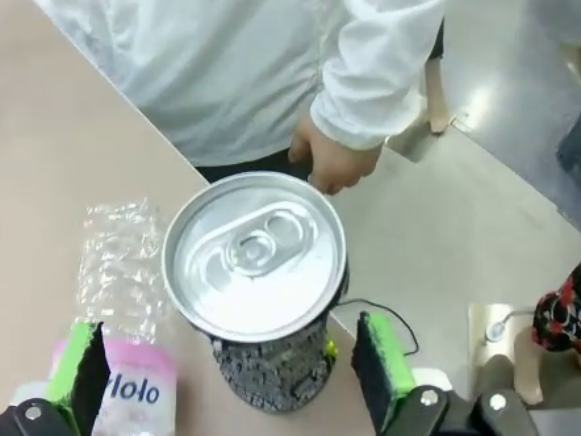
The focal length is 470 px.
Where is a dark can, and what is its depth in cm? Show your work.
Location: (254, 260)
Endpoints: (203, 332), (345, 235)
Apparent span = sqrt((345 - 203)**2 + (332 - 235)**2) = 172 px
Actual span ~ 4.7 cm
Distance from the camera = focal length * actual span / apparent span = 470 * 4.7 / 172 = 12.8 cm
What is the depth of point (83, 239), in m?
0.27
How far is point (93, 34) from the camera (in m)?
0.44
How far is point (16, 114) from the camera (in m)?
0.36
